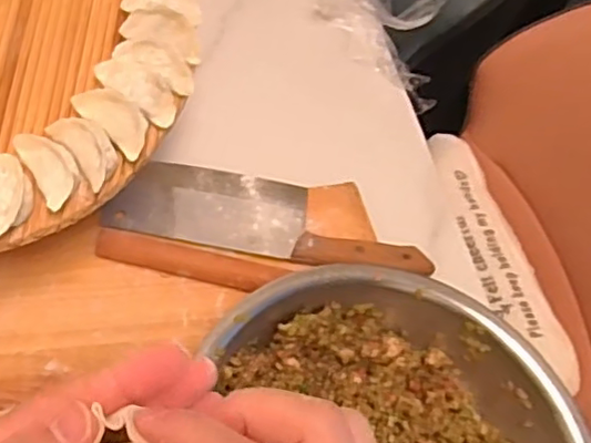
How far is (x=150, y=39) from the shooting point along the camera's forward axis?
518mm

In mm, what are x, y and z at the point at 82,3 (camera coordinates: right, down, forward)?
(-185, -190, 550)

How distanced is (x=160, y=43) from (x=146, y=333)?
24.2 cm

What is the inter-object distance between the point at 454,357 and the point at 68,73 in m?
0.39

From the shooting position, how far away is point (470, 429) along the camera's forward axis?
556 millimetres

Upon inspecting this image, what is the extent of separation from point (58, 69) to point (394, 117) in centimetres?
37.7

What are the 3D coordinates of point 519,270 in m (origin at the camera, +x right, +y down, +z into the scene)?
(0.233, 0.055, 0.794)

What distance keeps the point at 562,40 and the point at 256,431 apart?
0.68 m

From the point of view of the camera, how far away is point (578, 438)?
52.2 cm

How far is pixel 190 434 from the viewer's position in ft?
0.65

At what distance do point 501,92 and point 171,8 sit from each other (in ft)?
1.41

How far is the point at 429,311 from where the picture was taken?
56.4 centimetres

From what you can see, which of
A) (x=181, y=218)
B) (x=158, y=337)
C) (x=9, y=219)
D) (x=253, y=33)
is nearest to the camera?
(x=9, y=219)

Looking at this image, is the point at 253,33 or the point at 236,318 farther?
the point at 253,33

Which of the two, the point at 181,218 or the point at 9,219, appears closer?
the point at 9,219

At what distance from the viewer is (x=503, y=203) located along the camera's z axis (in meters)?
0.84

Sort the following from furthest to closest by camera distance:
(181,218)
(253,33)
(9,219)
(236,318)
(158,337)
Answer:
(253,33)
(181,218)
(158,337)
(236,318)
(9,219)

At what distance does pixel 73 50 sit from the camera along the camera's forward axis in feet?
1.72

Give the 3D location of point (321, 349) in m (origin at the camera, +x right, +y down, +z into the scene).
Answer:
(0.016, 0.104, 0.550)

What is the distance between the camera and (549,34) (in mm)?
782

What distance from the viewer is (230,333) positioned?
493 millimetres

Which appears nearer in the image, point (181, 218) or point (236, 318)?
point (236, 318)

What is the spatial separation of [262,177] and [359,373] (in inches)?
8.42
